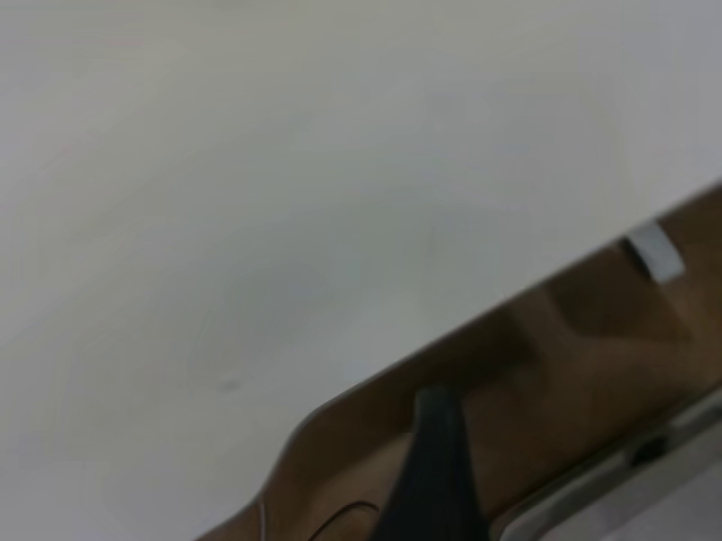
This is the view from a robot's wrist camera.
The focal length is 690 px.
What's the depth to the point at <325, 214>?
A. 57.3cm B. 40.1cm C. 81.9cm D. 28.1cm
B.

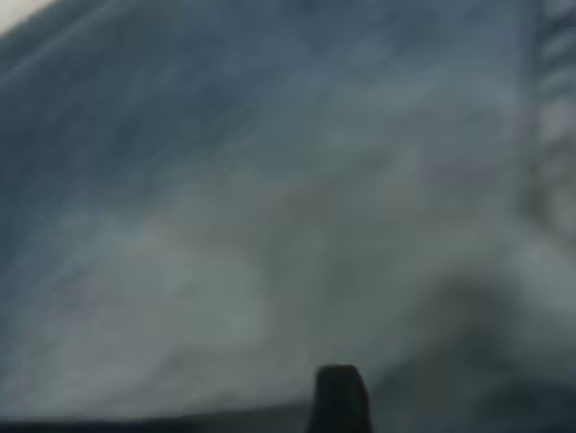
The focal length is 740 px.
What's the depth to the point at <240, 161>?
A. 17.8cm B. 11.3cm C. 7.1cm D. 4.5cm
A.

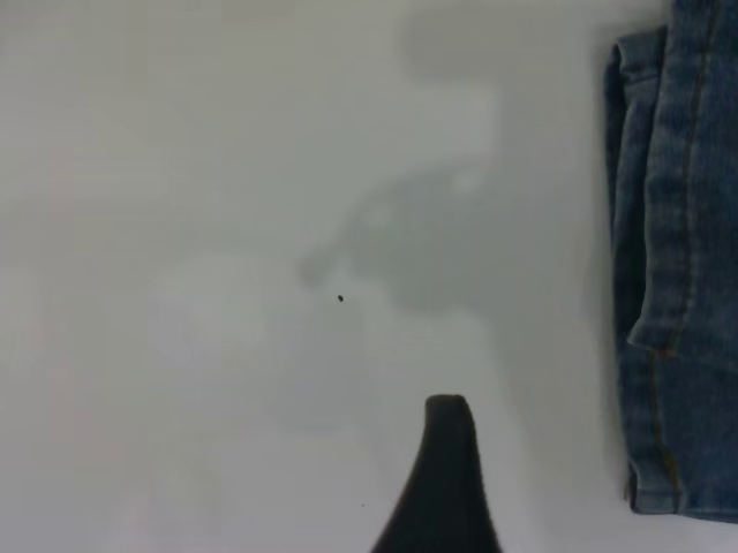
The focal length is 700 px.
What's the depth to the point at <497, 519>?
A. 18.2cm B. 27.6cm C. 7.9cm D. 11.9cm
B.

